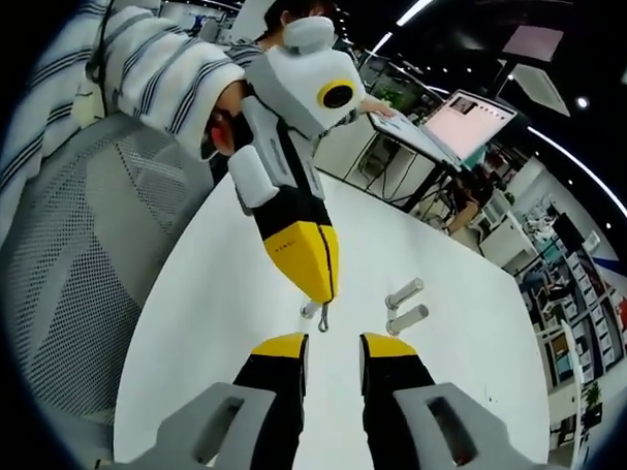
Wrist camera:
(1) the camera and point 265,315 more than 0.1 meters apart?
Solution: yes
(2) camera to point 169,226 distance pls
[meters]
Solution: The depth is 0.260 meters.
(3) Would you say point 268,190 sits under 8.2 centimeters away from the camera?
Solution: no
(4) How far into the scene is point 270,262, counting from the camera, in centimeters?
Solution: Its depth is about 28.5 centimeters.
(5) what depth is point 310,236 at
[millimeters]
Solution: Depth: 114 millimeters.
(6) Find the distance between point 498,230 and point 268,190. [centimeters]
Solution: Straight line: 363.7 centimeters.
